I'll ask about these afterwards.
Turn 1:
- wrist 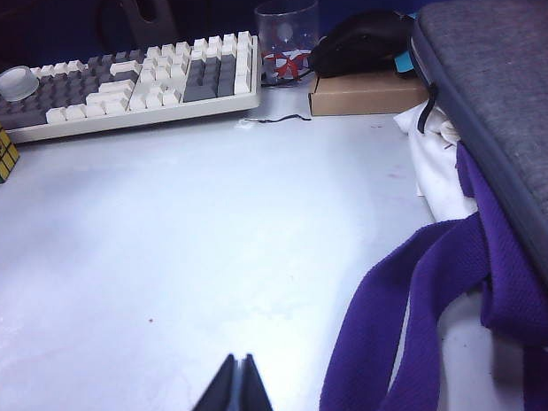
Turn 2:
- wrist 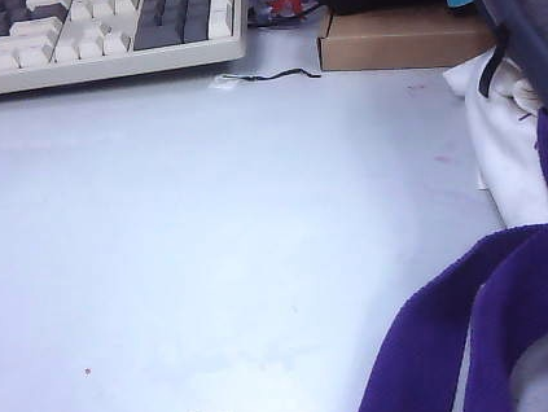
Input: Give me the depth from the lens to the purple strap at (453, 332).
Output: 254 millimeters
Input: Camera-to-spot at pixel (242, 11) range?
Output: 484 millimeters
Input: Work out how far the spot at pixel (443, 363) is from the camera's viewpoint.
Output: 244 millimeters
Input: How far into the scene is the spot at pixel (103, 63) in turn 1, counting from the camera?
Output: 533 millimeters
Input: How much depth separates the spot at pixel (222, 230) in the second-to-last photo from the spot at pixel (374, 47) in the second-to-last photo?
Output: 102 millimeters
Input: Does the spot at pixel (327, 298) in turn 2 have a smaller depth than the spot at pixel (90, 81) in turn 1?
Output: yep
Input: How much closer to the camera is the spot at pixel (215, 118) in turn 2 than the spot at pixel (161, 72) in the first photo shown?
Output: 70 millimeters
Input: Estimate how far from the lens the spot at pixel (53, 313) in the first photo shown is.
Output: 287 millimeters
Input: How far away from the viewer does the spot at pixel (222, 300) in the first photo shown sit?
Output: 275 millimeters
